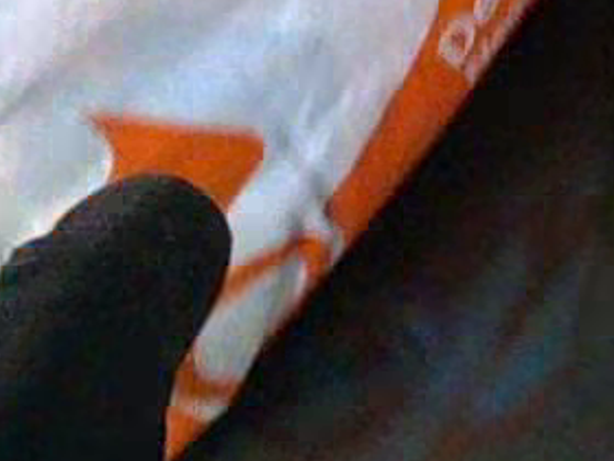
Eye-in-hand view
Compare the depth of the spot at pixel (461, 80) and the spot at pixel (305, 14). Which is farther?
The spot at pixel (461, 80).
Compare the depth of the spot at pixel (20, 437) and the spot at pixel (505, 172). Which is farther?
The spot at pixel (505, 172).
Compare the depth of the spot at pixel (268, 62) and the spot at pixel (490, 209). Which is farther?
The spot at pixel (490, 209).
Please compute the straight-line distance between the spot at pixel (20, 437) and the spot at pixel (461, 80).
20.9cm.
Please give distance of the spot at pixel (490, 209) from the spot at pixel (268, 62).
11.6cm.
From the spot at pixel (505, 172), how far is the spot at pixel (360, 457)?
10.2cm.
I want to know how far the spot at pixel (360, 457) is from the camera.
27.0cm.
